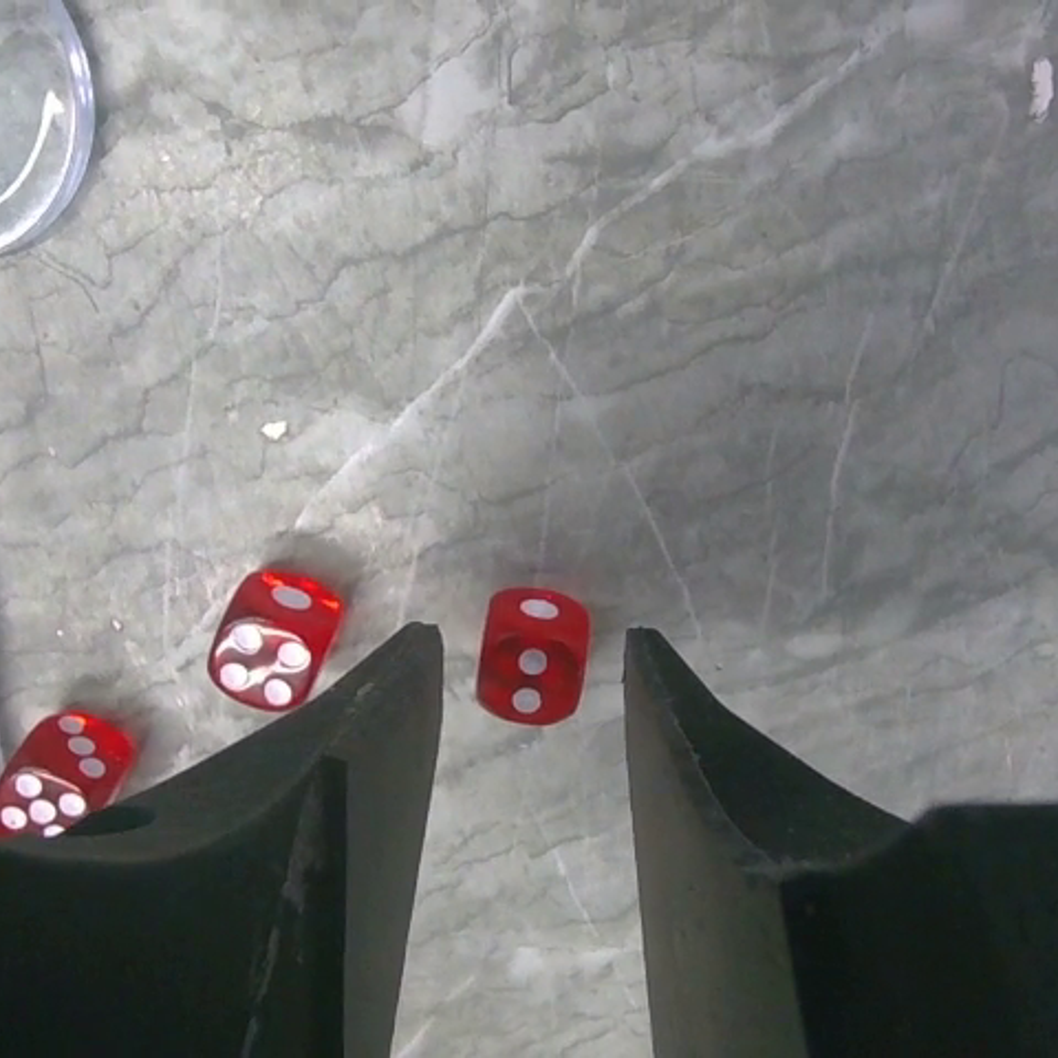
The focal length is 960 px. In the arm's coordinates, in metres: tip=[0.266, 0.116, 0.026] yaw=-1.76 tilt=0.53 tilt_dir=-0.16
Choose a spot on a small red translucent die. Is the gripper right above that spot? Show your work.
Small red translucent die: pixel (534, 653)
Spot straight below the gripper: (531, 610)
Error right in the picture ≈ 0.001 m
Error up in the picture ≈ -0.006 m
Picture right, in the arm's axes = (cos(yaw), sin(yaw)) = (cos(-1.76), sin(-1.76)) = (-0.188, -0.982)
Picture up, in the arm's axes = (-sin(yaw), cos(yaw)) = (0.982, -0.188)
Move = error right · picture right + error up · picture up = 0.001 · (-0.188, -0.982) + (-0.006) · (0.982, -0.188) = (-0.006, 0.000) m
Target = tip + move = (0.266, 0.116) + (-0.006, 0.000) = (0.260, 0.116) m
Distance to move = √((-0.006)² + 0.000²) = 0.006 m
Lined up (within 0.02 m)? 0.006 < 0.02, so yes
